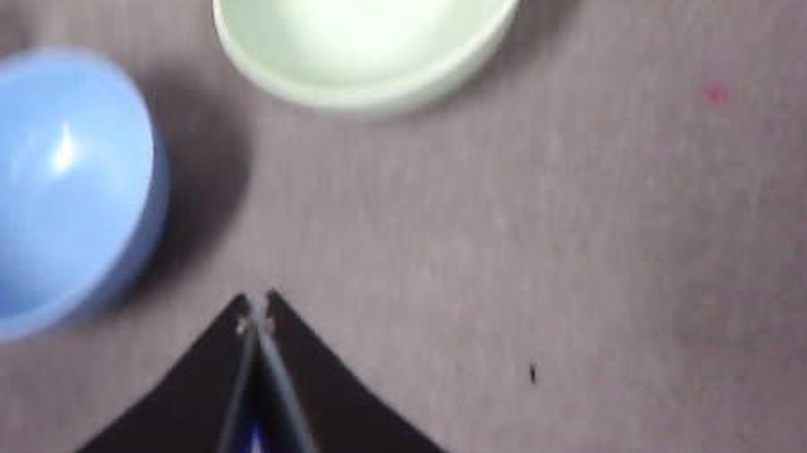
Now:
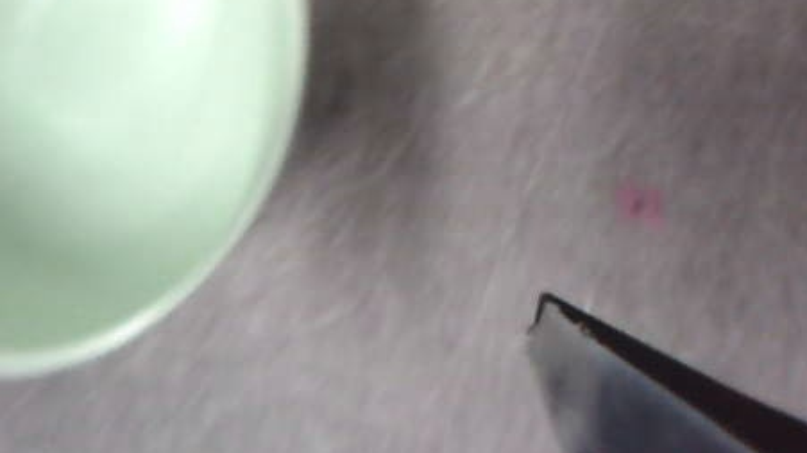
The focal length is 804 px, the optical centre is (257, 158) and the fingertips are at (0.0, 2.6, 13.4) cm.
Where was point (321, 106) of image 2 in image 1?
[517, 42]
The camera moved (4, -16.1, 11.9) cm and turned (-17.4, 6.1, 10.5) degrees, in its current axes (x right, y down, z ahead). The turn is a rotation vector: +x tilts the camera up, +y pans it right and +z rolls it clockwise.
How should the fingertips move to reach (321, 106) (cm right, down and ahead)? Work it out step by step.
Same point in image 1: (517, 42)
Lens distortion: small
Without the rotation = (517, 42) rotated by (17.4, -6.1, -10.5) degrees = (396, -262)
Disparity in y = -262 - 106 = -368 px
Pixels from centre = -262 - 158 = -420 px
Depth = (focal length * move down - pixels from centre * move ahead) / disparity = (804 * (-16.1) - (-420) * 11.9) / (-368) = (-12944.4 - (-4998)) / (-368) = -7946.4 / (-368) = 21.6 cm
Right of the camera = (x - centre x) * depth / focal length = (321 - 257) * 21.6 / 804 = 1.7 cm
Down from the camera = (y - centre y) * depth / focal length = (106 - 158) * 21.6 / 804 = -1.4 cm
From the fingertips = (right, down, depth) - fingertips = (1.7, -1.4, 21.6) - (0.0, 2.6, 13.4) = (1.7, -4.0, 8.2) cm
Between the fingers? no
